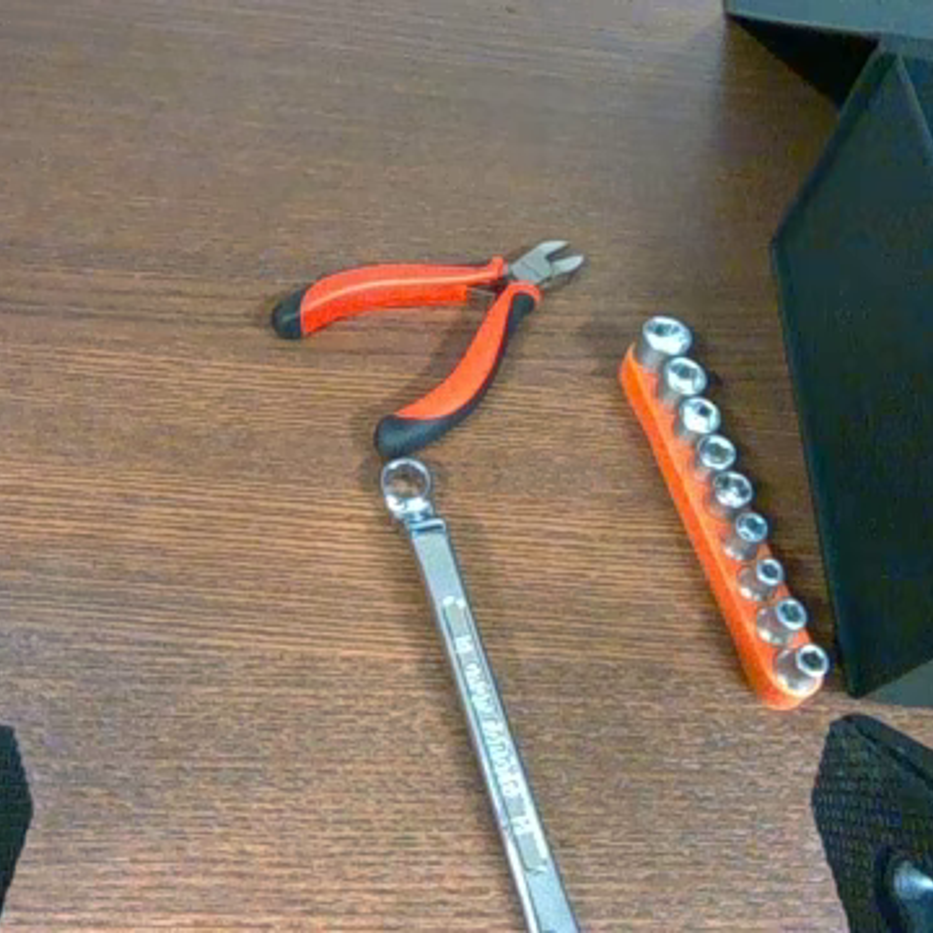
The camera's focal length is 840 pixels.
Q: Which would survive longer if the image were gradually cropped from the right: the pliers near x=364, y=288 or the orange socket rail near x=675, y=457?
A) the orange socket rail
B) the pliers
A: B
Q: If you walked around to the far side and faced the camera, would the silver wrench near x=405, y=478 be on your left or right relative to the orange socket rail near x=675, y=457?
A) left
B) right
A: B
